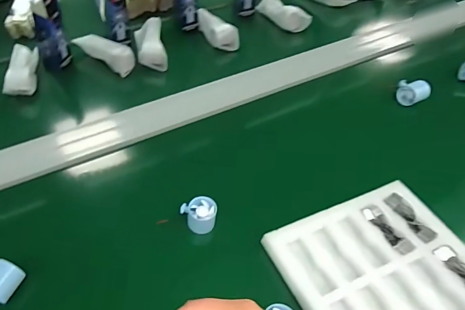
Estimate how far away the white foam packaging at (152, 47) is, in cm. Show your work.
Edges: (151, 17), (161, 72)
True size ≈ 16.6 cm
Size in pixels = √((161 - 151)² + (72 - 17)²) = 56 px
Focal length ≈ 360 px
Distance = focal length × true size / size in pixels = 360 × 16.6 / 56 = 106.7 cm
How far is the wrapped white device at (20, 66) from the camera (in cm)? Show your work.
Edges: (23, 44), (14, 95)
True size ≈ 14.1 cm
Size in pixels = √((23 - 14)² + (95 - 44)²) = 52 px
Distance = focal length × true size / size in pixels = 360 × 14.1 / 52 = 97.6 cm
